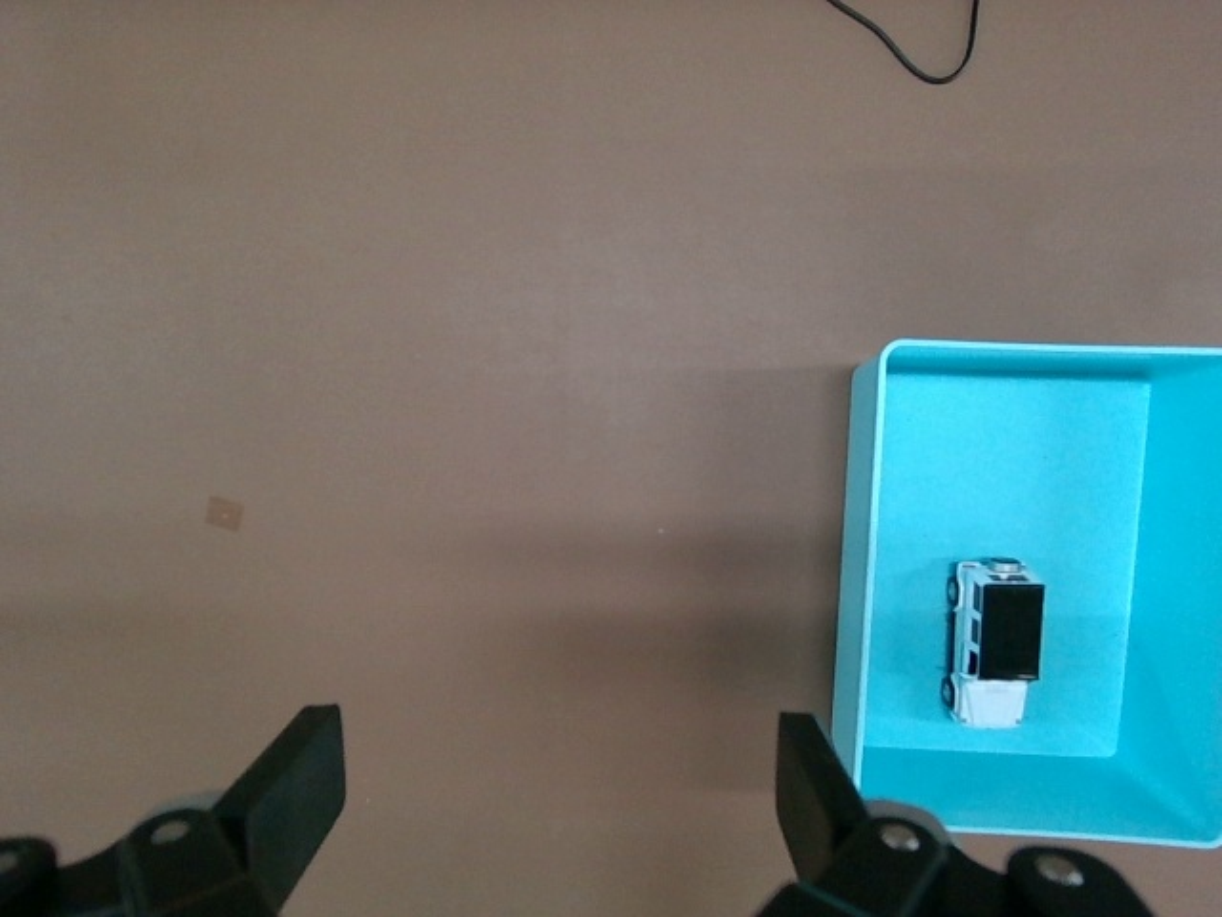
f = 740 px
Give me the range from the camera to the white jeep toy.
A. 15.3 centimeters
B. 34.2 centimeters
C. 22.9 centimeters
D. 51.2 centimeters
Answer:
D
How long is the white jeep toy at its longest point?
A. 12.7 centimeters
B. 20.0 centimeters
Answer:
A
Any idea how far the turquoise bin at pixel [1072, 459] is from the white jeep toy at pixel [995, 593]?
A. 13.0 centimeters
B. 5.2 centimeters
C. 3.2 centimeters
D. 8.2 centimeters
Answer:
A
